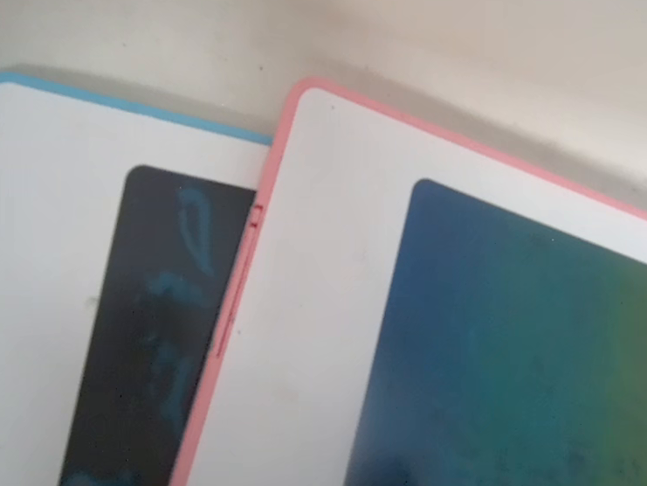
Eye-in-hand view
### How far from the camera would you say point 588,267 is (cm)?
~12.6 cm.

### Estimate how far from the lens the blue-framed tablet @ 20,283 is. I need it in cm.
~9.6 cm.

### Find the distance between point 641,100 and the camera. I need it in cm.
~15.3 cm.

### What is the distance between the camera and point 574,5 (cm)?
~15.0 cm.

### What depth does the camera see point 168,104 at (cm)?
~11.1 cm.

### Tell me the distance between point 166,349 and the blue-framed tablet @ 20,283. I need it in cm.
~2.6 cm.

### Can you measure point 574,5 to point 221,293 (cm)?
~11.5 cm.

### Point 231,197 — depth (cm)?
~10.9 cm.

